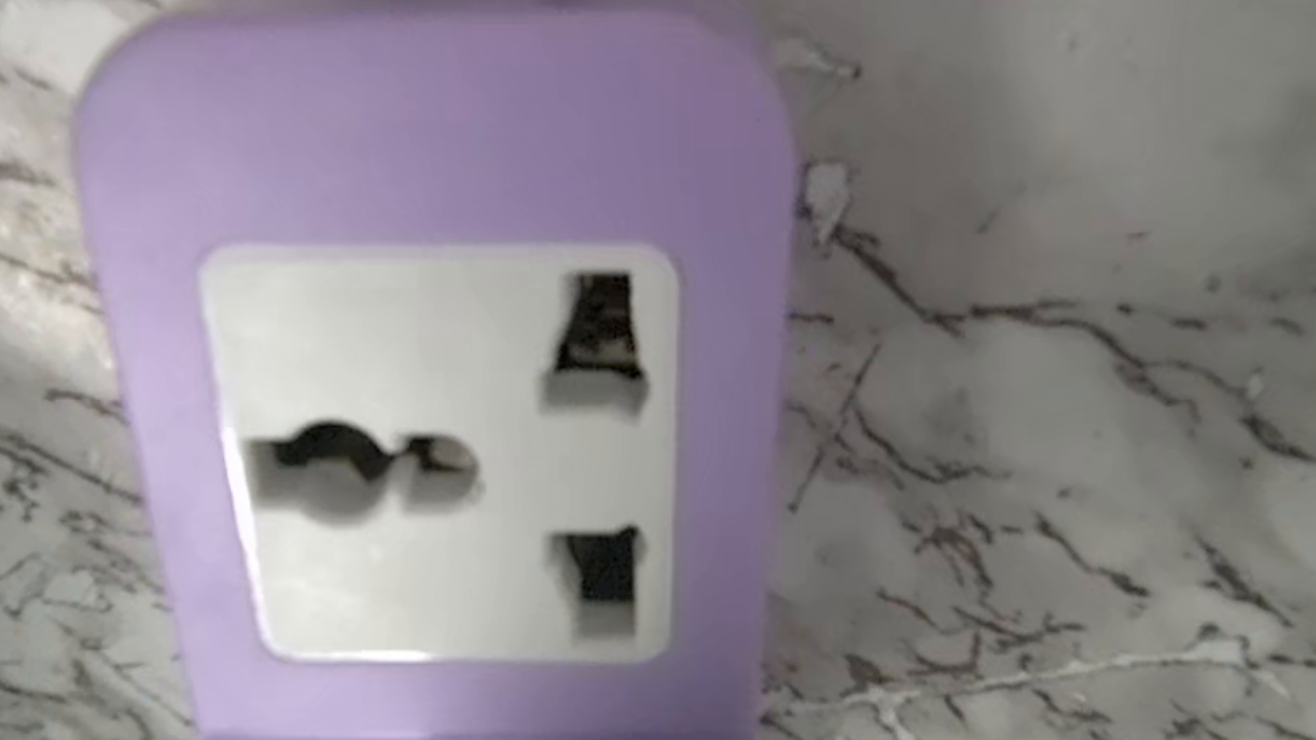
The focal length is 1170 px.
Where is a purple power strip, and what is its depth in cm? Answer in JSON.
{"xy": [367, 101], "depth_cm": 7.4}
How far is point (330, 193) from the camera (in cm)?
7.6
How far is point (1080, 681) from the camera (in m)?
0.12
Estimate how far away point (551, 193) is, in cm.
7.6
